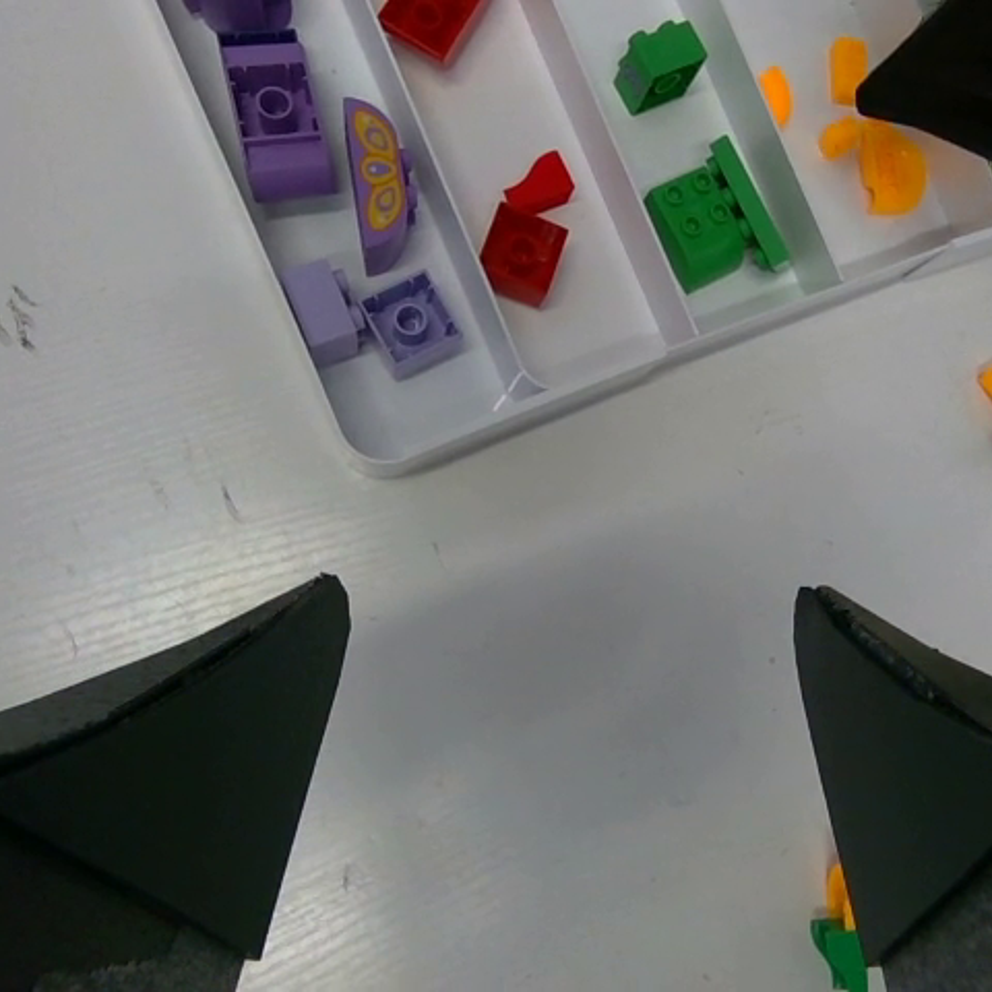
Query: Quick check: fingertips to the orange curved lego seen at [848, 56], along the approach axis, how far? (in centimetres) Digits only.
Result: 36.8
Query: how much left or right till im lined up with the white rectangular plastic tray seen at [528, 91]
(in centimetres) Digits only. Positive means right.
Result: -3.2
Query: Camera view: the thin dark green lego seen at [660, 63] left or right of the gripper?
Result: right
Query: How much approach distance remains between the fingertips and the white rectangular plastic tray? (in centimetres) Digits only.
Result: 30.6
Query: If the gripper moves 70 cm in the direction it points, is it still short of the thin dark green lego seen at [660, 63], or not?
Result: no
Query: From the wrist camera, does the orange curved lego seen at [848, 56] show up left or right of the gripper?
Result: right
